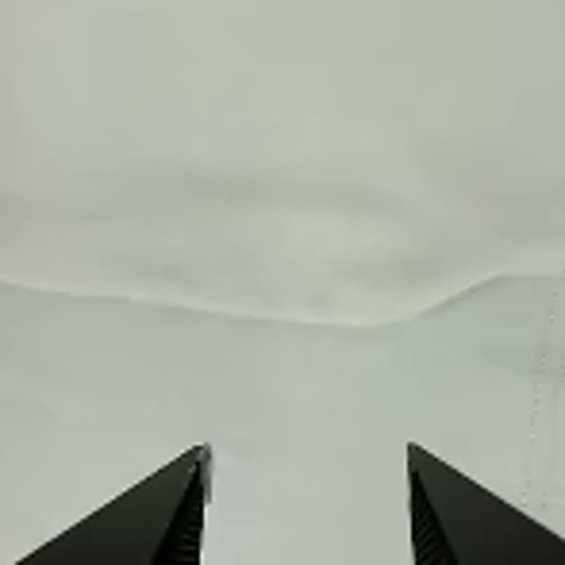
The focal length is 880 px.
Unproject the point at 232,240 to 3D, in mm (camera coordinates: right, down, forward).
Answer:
(-19, -16, 330)

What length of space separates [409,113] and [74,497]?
207mm

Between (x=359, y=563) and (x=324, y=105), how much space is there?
17.2 centimetres

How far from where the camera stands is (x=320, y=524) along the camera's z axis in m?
0.337

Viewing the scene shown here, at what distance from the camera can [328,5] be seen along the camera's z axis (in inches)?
12.34

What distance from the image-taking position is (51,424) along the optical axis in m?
0.366

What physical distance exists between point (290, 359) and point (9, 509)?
14.7 centimetres

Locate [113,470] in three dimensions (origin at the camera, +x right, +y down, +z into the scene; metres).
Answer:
(-0.070, 0.078, 0.359)

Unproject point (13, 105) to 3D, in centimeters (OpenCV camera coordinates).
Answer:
(-10.6, -6.9, 35.0)

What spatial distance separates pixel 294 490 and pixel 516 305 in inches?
4.33

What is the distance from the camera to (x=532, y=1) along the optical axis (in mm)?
297

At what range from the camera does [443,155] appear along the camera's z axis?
0.309 metres

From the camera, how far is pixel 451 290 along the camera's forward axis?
1.028ft

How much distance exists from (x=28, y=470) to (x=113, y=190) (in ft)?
0.419

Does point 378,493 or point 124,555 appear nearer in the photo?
point 124,555

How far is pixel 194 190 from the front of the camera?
13.03 inches

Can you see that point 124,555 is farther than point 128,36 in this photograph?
No

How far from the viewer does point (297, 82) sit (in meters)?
0.318

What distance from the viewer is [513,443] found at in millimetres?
315

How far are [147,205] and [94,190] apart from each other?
24mm
